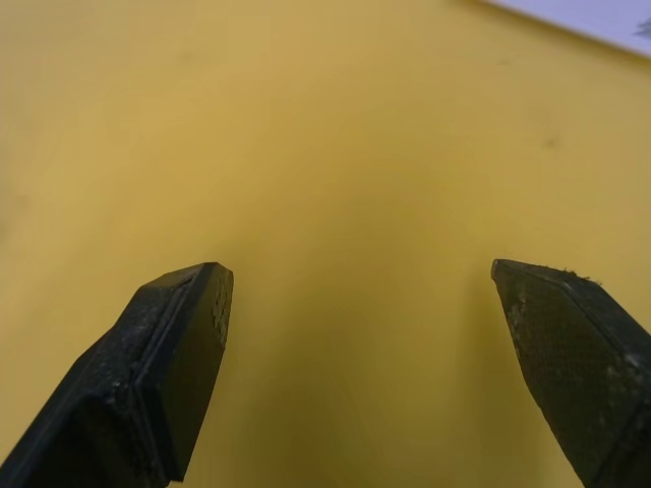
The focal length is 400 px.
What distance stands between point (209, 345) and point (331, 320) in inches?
1.39

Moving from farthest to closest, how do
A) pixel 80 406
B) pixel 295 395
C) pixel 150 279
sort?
pixel 150 279 > pixel 295 395 > pixel 80 406

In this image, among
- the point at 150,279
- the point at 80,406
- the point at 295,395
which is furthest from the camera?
the point at 150,279

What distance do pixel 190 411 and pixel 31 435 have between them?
2.3 centimetres

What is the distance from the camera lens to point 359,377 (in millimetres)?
96

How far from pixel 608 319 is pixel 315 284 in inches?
2.63

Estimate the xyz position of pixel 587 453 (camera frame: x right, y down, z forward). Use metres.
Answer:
(0.043, 0.035, 0.066)

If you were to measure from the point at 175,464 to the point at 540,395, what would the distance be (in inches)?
2.73

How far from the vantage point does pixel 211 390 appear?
7.9 centimetres

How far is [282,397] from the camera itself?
8.7cm

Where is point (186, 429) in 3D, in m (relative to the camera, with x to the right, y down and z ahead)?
(-0.024, 0.032, 0.068)

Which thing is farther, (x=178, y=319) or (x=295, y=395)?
(x=295, y=395)

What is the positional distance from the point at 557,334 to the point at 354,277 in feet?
0.172

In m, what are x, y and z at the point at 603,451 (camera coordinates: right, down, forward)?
(0.044, 0.033, 0.062)

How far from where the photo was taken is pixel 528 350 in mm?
84

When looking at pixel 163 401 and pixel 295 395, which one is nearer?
pixel 163 401

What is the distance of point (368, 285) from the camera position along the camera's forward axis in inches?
4.36

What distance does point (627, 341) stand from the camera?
0.061 meters

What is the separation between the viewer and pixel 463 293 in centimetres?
10.8

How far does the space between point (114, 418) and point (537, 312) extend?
7.8cm

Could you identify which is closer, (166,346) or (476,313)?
(166,346)

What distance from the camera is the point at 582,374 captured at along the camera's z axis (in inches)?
2.63

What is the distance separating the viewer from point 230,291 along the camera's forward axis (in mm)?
92
